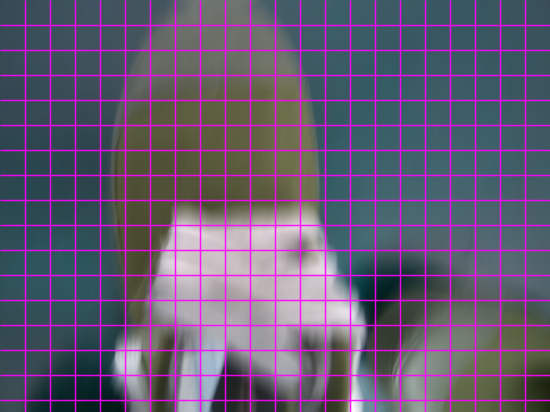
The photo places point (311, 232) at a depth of 8.9 centimetres.
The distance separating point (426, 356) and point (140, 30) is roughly 22.4 centimetres.
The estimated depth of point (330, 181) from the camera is 16.8 centimetres.
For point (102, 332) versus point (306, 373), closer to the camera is point (306, 373).
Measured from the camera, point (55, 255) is 12.6 centimetres away.
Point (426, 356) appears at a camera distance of 14.8 centimetres.
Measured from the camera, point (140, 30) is 13.0 centimetres away.
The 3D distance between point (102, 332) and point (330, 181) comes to 16.0 centimetres.
